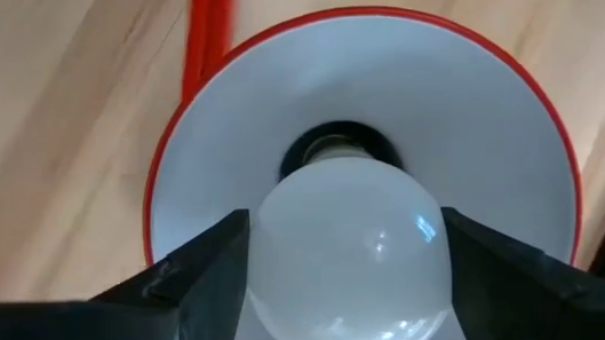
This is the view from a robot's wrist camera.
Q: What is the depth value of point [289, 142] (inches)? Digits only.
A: 5.5
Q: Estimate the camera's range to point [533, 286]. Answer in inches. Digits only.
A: 2.5
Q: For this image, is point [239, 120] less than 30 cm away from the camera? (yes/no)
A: Yes.
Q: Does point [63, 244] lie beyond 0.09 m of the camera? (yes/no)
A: Yes.
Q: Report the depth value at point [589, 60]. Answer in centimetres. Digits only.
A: 28.0
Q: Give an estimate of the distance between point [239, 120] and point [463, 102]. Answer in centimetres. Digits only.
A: 8.0
